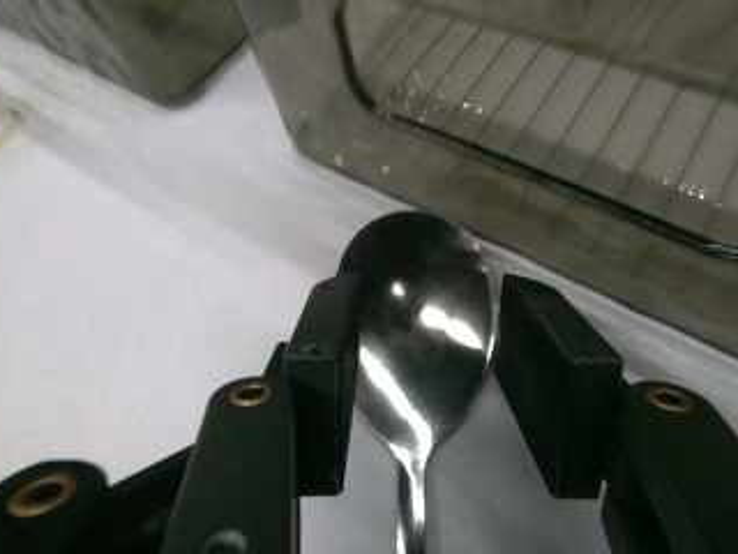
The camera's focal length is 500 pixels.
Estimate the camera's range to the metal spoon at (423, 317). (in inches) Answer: ~3.7 inches
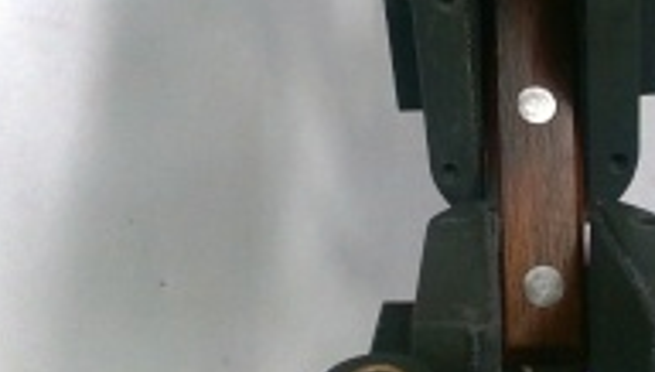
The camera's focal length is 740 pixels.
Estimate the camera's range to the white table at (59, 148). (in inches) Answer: ~7.1 inches
